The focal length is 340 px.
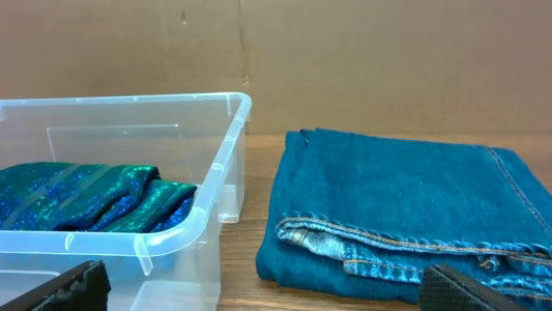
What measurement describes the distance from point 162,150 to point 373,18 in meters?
0.390

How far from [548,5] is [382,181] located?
0.412 meters

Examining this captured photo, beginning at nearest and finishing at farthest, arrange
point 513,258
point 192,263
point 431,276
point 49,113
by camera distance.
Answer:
point 431,276, point 192,263, point 513,258, point 49,113

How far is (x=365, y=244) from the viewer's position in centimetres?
30.1

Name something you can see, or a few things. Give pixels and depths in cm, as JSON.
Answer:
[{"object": "container", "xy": [194, 221], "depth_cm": 20.1}, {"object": "cloth", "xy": [58, 200], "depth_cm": 36.5}]

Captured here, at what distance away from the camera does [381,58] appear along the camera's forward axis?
0.572 metres

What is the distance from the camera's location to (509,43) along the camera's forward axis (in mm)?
547

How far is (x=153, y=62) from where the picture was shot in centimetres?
60.4

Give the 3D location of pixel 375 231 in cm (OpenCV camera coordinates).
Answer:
(9.0, 6.9, 30.9)

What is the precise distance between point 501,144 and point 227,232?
47.5cm

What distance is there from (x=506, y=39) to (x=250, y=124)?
44.6 cm

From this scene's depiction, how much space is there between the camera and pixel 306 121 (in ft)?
2.070

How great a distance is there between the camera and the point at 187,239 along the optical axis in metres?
0.194

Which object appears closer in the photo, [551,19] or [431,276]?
[431,276]

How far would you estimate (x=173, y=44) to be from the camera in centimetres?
58.7

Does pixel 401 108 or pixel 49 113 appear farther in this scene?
pixel 401 108

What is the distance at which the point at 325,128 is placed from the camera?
63.3 cm

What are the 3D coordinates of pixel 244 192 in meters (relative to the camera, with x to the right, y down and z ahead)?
(-0.043, 0.051, 0.462)
